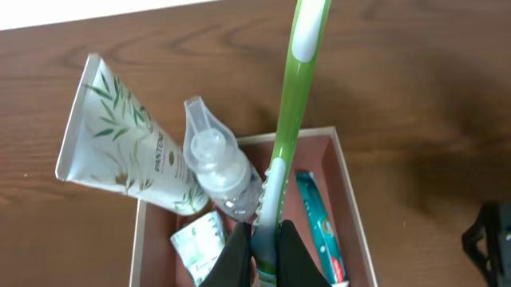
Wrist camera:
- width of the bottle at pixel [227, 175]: 3.2 cm.
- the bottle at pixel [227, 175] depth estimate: 19.4 cm.
